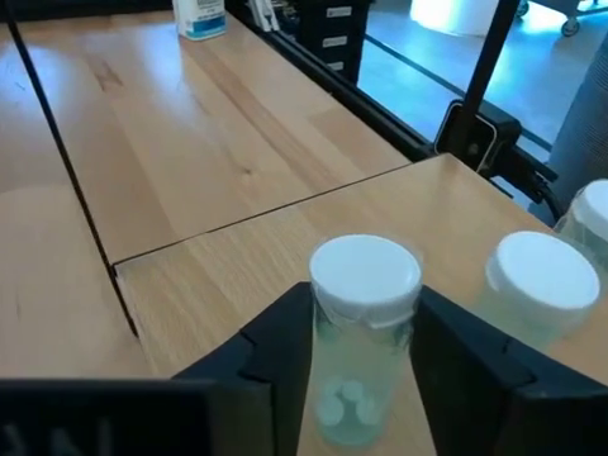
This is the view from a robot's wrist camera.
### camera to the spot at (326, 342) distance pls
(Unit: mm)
99 millimeters from the camera.

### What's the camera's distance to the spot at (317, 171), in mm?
I'd say 305 millimeters.

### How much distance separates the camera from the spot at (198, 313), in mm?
161 millimeters or so.

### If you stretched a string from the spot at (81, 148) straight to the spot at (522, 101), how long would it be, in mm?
That's roughly 2499 millimeters.

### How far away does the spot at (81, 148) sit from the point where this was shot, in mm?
Close to 307 millimeters.

